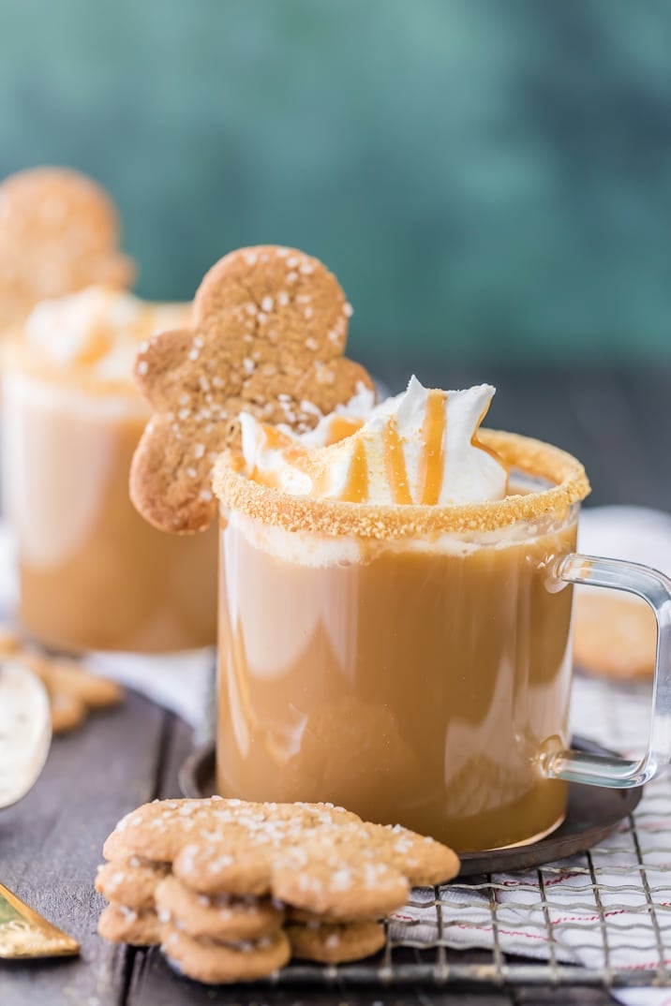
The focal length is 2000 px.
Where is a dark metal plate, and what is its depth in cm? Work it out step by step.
Location: (549, 849)
Edge pixels: (179, 785), (630, 813)
Apparent size = sqrt((630 - 179)^2 + (813 - 785)^2) = 452 px
True size ≈ 10.7 cm
Depth = focal length * true size / apparent size = 2000 * 10.7 / 452 = 47.3 cm
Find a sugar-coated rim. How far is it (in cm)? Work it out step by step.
Location: (415, 514)
Edge pixels: (222, 505), (588, 487)
Apparent size = sqrt((588 - 222)^2 + (505 - 487)^2) = 366 px
True size ≈ 8.0 cm
Depth = focal length * true size / apparent size = 2000 * 8.0 / 366 = 43.7 cm
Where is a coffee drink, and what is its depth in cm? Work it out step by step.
Location: (396, 638)
Edge pixels: (344, 440), (456, 847)
Apparent size = sqrt((456 - 344)^2 + (847 - 440)^2) = 422 px
True size ≈ 9.4 cm
Depth = focal length * true size / apparent size = 2000 * 9.4 / 422 = 44.5 cm
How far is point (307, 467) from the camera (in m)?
0.454
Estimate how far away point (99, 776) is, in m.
0.520
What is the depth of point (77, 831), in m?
0.484
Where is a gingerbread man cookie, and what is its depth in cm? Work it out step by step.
Location: (237, 372)
Edge pixels: (139, 509), (320, 263)
Apparent size = sqrt((320 - 139)^2 + (509 - 263)^2) = 305 px
True size ≈ 7.4 cm
Depth = focal length * true size / apparent size = 2000 * 7.4 / 305 = 48.5 cm
